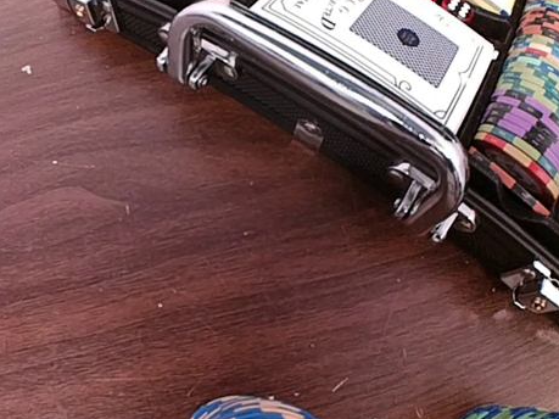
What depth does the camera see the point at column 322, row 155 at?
about 15.6 cm

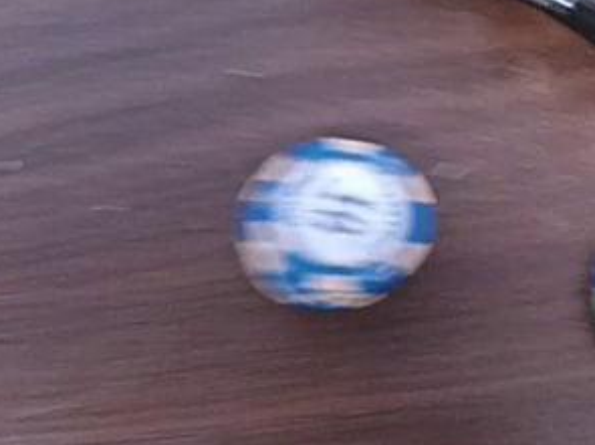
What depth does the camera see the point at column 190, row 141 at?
about 19.2 cm

